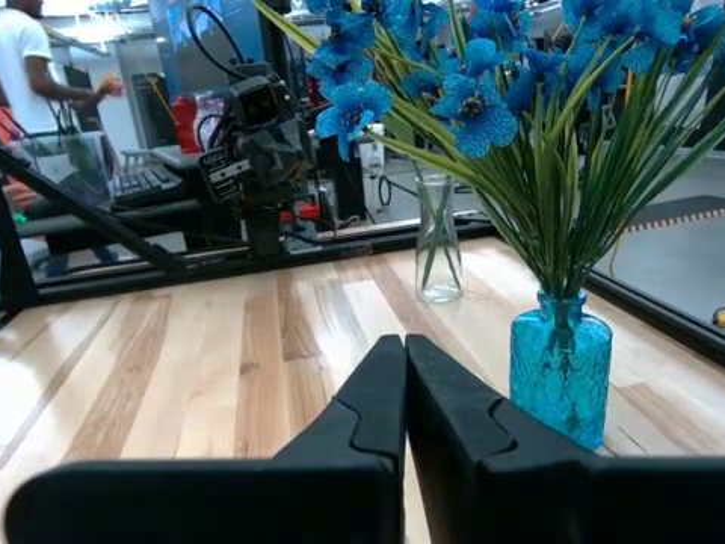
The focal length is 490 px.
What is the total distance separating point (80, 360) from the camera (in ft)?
1.74

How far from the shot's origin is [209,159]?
0.56 metres

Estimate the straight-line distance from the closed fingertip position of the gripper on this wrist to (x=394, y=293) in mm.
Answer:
508

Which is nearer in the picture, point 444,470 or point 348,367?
point 444,470

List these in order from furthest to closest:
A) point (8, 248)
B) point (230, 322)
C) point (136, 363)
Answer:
point (8, 248), point (230, 322), point (136, 363)

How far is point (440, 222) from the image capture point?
1.854ft

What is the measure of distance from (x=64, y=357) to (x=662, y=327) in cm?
62.5

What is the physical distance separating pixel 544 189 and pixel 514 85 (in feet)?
0.21

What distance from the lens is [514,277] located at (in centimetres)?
63.3

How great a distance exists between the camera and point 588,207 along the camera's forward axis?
11.53 inches

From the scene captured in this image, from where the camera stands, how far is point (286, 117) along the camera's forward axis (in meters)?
0.58

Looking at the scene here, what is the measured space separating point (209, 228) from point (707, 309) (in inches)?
92.41

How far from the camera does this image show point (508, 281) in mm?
619

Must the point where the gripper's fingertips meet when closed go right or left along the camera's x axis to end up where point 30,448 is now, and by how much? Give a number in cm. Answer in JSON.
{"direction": "left", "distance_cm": 27.9}

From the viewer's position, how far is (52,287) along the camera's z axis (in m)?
0.73

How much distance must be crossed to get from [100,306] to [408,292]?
43.1 cm

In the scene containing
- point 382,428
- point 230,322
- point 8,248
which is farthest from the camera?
point 8,248

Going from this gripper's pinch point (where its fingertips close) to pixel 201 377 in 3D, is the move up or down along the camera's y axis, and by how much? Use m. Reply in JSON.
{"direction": "down", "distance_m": 0.083}

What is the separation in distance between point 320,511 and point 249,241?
74.0cm

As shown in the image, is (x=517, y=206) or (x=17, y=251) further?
(x=17, y=251)

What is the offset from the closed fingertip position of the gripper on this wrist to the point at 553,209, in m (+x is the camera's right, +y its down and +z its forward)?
(0.100, -0.055, 0.172)

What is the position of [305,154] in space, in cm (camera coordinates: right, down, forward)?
(-6.6, -13.6, 56.6)

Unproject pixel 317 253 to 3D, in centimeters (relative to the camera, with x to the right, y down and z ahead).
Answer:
(-7.1, -3.0, 77.3)

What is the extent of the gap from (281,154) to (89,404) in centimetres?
31.8

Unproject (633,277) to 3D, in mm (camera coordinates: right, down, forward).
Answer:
(1527, 30, 2760)

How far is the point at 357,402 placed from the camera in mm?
72

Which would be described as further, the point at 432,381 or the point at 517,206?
the point at 517,206
